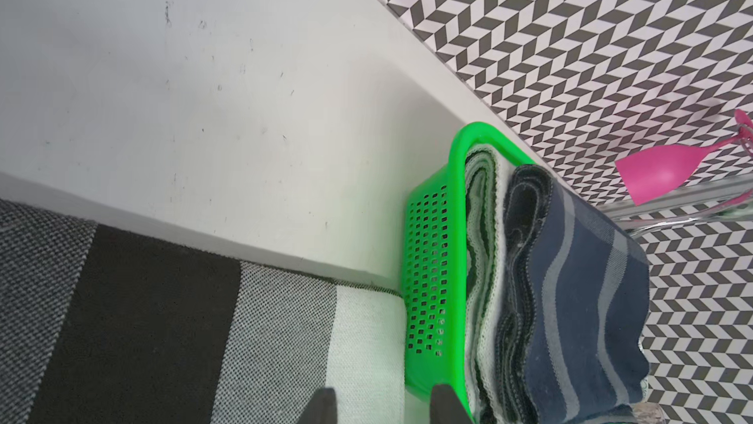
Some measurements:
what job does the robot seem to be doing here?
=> Looks like it's putting folded cloths into a container or taking them out.
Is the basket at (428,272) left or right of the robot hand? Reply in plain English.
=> Hmm, right.
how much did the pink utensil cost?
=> can't tell from the photo
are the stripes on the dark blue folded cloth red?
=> no, they're grey
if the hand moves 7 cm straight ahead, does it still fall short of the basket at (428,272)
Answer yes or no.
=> yes
